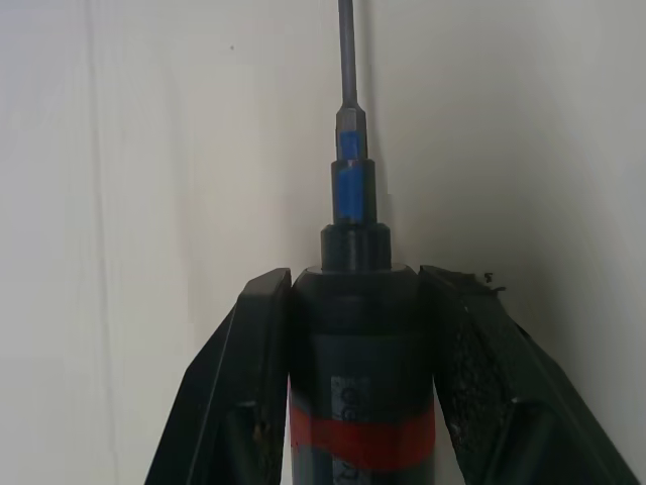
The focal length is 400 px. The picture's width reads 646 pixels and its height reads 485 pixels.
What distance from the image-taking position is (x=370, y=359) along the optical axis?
77 millimetres

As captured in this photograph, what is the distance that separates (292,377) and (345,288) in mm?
23

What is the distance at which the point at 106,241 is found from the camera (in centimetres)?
15.7

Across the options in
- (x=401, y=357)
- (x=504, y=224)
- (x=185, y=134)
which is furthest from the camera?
(x=185, y=134)

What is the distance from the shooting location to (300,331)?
0.083 metres

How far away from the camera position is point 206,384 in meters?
0.063

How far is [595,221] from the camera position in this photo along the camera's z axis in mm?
97

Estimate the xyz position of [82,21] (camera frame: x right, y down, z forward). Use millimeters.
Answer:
(-98, -90, 163)

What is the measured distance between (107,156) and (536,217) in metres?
0.152

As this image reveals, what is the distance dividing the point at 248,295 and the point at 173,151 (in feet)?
0.281

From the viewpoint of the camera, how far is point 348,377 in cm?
7.8

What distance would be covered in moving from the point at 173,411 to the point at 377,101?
8.7 centimetres

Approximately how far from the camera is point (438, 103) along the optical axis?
10.4 centimetres

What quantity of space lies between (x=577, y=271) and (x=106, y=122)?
168 millimetres

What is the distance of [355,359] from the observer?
0.077 m

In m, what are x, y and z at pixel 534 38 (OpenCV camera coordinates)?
(0.053, -0.051, 0.100)

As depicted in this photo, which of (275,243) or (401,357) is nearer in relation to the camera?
(401,357)

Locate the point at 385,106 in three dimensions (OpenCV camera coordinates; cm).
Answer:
(1.7, -3.6, 10.7)

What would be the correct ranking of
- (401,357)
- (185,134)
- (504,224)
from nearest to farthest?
1. (401,357)
2. (504,224)
3. (185,134)

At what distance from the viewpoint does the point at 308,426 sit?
0.083m

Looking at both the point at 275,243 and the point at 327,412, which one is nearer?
the point at 327,412

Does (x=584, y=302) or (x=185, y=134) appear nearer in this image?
(x=584, y=302)

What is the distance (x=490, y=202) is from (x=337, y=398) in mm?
63
